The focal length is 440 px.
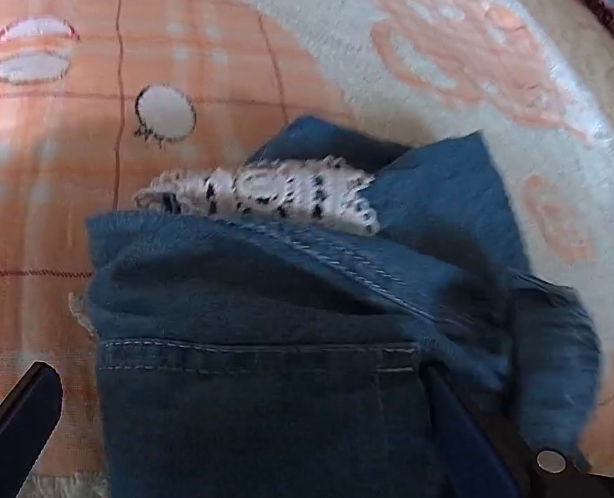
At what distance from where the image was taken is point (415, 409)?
4.01 inches

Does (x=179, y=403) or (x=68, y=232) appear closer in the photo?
(x=179, y=403)

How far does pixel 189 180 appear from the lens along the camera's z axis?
0.360 feet

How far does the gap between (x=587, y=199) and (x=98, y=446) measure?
332 mm

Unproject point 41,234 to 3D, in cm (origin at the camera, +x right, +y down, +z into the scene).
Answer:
(-8.7, -0.5, 12.5)

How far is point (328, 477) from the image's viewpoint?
3.49 inches

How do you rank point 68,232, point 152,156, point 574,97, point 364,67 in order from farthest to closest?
point 574,97 > point 364,67 > point 152,156 > point 68,232

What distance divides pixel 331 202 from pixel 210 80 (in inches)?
3.98

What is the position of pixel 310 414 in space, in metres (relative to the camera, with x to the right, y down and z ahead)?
(0.002, 0.037, 0.093)

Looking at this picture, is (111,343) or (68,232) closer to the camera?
(111,343)

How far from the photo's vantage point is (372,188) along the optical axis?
0.13m

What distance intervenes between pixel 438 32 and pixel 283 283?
0.914 feet

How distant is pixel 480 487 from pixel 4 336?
13.3cm

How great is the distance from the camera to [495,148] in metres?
0.25

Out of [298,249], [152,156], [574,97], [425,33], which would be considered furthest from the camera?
[574,97]

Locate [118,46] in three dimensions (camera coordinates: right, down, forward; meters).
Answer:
(-0.084, -0.095, 0.173)

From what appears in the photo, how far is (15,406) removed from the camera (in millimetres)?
75

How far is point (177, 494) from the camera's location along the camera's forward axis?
0.262ft

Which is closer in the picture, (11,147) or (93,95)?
(11,147)

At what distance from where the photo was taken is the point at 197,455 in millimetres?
83

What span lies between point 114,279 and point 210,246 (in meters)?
0.02

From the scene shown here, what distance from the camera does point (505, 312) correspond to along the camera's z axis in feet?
0.40
